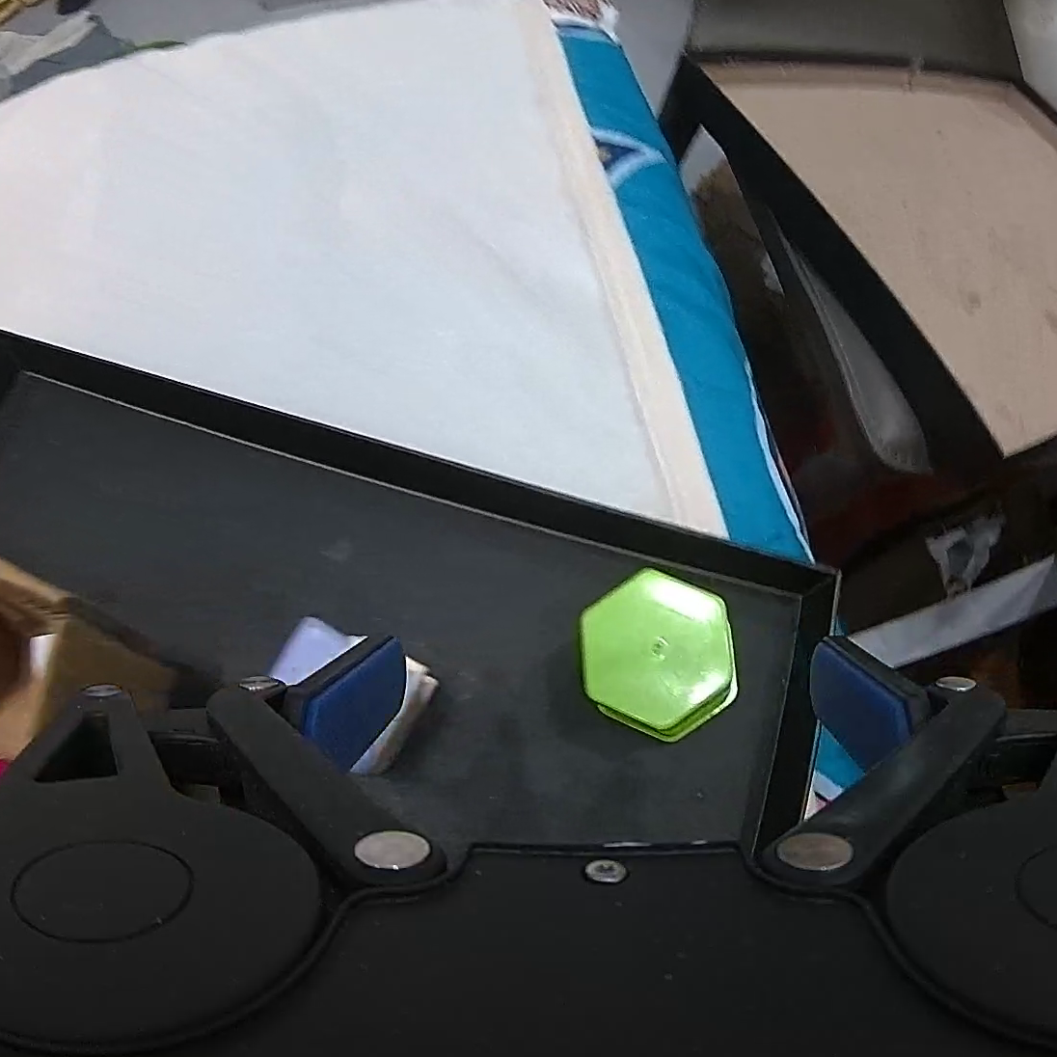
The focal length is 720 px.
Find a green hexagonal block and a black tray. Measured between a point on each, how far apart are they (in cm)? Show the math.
Green hexagonal block: pixel (658, 650), depth ≈ 22.3 cm
Black tray: pixel (202, 519), depth ≈ 27.2 cm
Offset in the image plane ≈ 19.2 cm
Depth offset = 27.2 - 22.3 = 4.9 cm
Straight-line distance = sqrt(offset in the image plane^2 + depth offset^2) = sqrt(19.2^2 + 4.9^2) = 19.8 cm
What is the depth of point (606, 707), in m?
0.22
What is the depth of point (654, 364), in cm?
33.0
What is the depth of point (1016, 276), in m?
0.43
